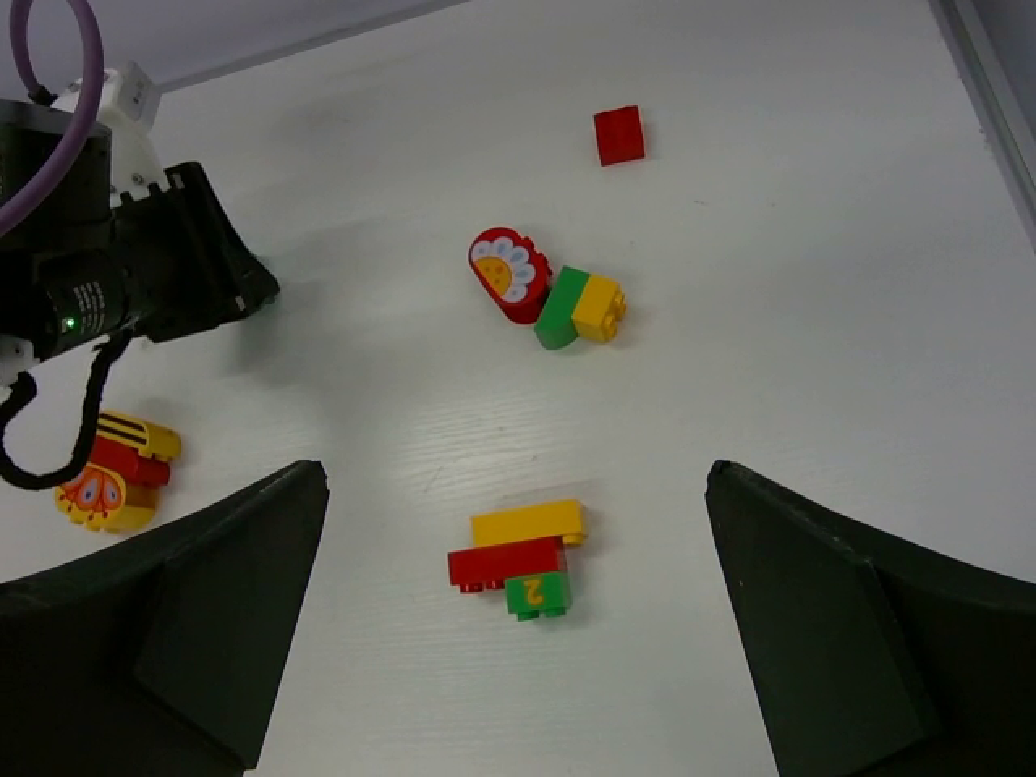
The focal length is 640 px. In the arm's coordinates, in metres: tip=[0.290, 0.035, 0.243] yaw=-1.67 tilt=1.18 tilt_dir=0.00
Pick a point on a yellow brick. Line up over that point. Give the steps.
Yellow brick: pixel (556, 518)
Spot straight below the gripper: (613, 546)
Error right in the image ≈ -0.028 m
Error up in the image ≈ 0.013 m
Image right, in the arm's axes = (cos(yaw), sin(yaw)) = (cos(-1.67), sin(-1.67)) = (-0.099, -0.995)
Image up, in the arm's axes = (-sin(yaw), cos(yaw)) = (0.995, -0.099)
Move = error right · image right + error up · image up = -0.028 · (-0.099, -0.995) + 0.013 · (0.995, -0.099) = (0.016, 0.027) m
Target = tip + move = (0.290, 0.035) + (0.016, 0.027) = (0.306, 0.062) m
Distance to move = √(0.016² + 0.027²) = 0.031 m
Lined up before the move (within 0.02 m)? 0.031 ≥ 0.02, so no
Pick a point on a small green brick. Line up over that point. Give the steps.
Small green brick: pixel (556, 327)
Spot straight below the gripper: (613, 546)
Error right in the image ≈ -0.027 m
Error up in the image ≈ 0.130 m
Image right, in the arm's axes = (cos(yaw), sin(yaw)) = (cos(-1.67), sin(-1.67)) = (-0.099, -0.995)
Image up, in the arm's axes = (-sin(yaw), cos(yaw)) = (0.995, -0.099)
Move = error right · image right + error up · image up = -0.027 · (-0.099, -0.995) + 0.130 · (0.995, -0.099) = (0.132, 0.014) m
Target = tip + move = (0.290, 0.035) + (0.132, 0.014) = (0.422, 0.049) m
Distance to move = √(0.132² + 0.014²) = 0.133 m
Lined up before the move (within 0.02 m)? 0.133 ≥ 0.02, so no
